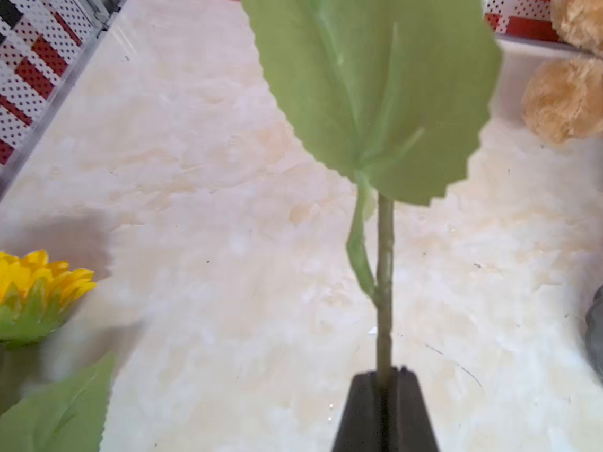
**Estimate the camera's range to pixel column 154, row 226.**
33.3cm or so.

**Please identify which of pixel column 462, row 162 and pixel column 319, row 339 is nearest the camera.**
Pixel column 462, row 162, it seems.

**Give me the direct distance from pixel column 465, row 305 to pixel column 319, row 339.**
11.7cm or so.

